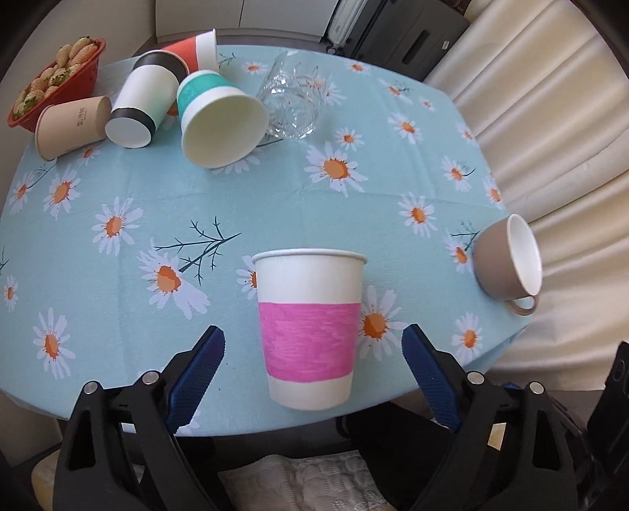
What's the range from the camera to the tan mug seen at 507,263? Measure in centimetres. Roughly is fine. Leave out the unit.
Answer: 20
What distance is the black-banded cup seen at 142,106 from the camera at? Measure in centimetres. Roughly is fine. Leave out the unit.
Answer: 14
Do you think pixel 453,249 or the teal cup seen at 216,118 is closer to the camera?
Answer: teal cup seen at 216,118
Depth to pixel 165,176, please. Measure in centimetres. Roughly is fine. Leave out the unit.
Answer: 18
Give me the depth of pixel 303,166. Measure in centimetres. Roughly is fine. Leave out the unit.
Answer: 22
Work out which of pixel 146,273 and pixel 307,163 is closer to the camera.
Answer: pixel 146,273
